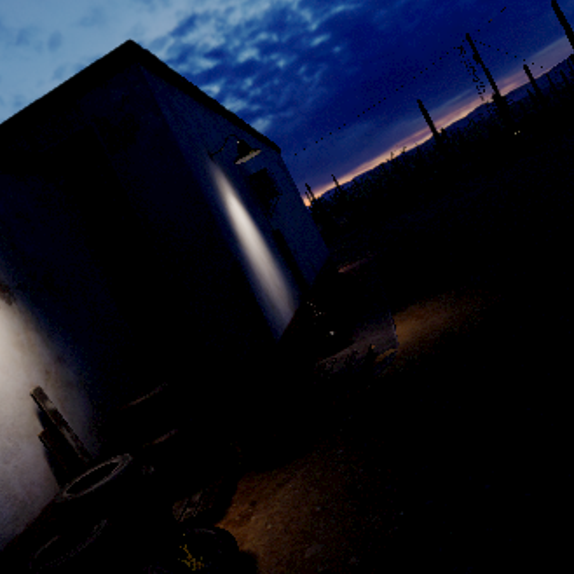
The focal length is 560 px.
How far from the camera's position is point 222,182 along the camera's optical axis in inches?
333

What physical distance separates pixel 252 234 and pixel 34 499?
5.34 metres

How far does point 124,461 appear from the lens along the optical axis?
4.12 metres

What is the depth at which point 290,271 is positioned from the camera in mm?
10633

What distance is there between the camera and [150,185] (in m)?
7.02

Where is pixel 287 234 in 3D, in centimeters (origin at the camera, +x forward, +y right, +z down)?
(1240, -8, -119)

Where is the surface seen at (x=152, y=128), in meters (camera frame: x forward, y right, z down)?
(6.90, -1.75, -2.05)

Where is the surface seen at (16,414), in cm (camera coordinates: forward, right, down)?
(451, -230, 107)

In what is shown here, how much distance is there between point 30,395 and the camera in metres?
4.69

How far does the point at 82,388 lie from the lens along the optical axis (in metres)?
5.56

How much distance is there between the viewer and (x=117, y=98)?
690 centimetres

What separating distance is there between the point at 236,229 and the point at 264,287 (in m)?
0.91

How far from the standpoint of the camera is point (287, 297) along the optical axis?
916 cm

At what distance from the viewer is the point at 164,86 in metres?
7.69
